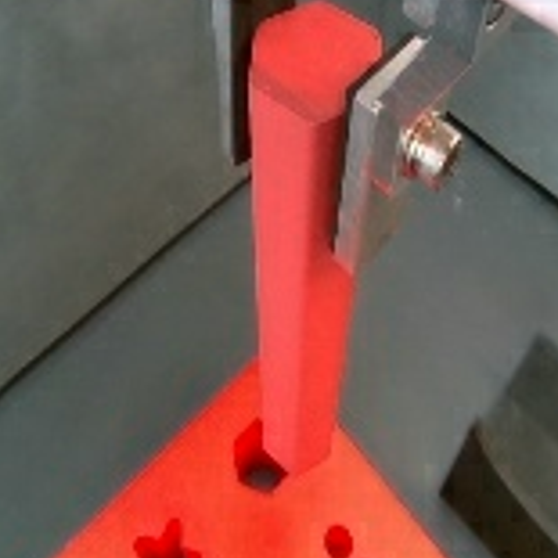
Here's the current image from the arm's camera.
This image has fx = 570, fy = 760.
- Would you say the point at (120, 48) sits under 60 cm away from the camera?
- Yes.
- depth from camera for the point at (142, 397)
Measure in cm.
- Around 40.1 cm.
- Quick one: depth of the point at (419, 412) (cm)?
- Around 39.9 cm.
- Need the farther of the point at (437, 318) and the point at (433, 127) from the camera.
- The point at (437, 318).
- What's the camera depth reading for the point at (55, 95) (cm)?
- Around 40.5 cm.
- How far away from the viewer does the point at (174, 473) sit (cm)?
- Around 32.4 cm.
